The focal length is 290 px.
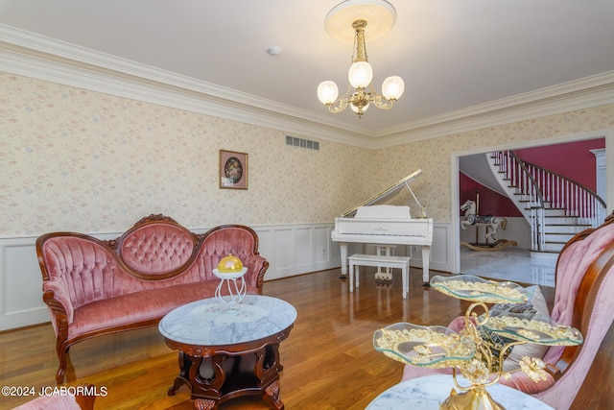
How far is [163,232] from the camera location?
327cm

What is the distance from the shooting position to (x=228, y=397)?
1.69 metres

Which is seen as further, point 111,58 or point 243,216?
point 243,216

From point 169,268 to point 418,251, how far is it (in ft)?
14.9

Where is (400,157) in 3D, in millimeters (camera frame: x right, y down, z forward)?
(2000, -1005, 6133)

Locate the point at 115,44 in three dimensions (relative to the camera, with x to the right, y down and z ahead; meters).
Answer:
(-1.98, -1.66, 2.97)

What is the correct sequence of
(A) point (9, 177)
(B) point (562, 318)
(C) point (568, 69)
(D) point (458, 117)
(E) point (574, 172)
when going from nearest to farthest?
1. (B) point (562, 318)
2. (A) point (9, 177)
3. (C) point (568, 69)
4. (D) point (458, 117)
5. (E) point (574, 172)

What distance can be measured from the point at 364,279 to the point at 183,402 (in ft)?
11.5

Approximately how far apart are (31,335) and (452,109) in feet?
20.7

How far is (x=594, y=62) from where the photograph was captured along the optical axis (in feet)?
11.0

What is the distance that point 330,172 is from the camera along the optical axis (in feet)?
19.2

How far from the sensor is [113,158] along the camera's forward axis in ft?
11.4

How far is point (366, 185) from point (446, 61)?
3493mm

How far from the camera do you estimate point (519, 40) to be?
2.90 metres

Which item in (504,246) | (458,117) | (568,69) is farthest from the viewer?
(504,246)

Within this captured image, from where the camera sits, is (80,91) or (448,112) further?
(448,112)

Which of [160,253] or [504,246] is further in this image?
[504,246]

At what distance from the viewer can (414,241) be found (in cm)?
420

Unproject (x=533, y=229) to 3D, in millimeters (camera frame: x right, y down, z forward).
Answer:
(5508, 582, 6961)

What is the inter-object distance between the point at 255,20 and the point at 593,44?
3442 millimetres

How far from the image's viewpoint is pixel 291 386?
6.47ft

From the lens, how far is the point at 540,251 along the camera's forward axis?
6.66 metres

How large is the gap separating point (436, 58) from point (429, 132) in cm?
257
